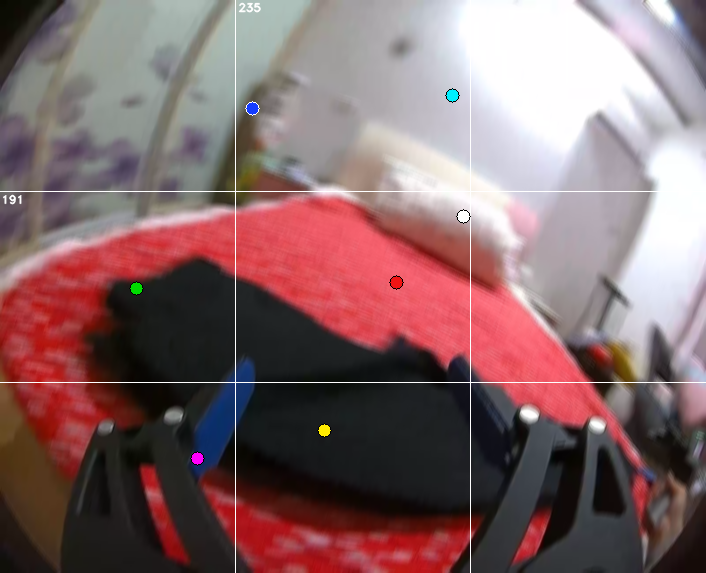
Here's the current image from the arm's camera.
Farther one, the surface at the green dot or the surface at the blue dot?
the surface at the blue dot
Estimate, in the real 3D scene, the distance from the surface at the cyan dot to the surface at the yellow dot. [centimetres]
216.7 centimetres
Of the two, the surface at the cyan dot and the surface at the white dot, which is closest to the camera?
the surface at the white dot
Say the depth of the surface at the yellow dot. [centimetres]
18.8 centimetres
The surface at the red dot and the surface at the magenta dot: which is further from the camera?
the surface at the red dot
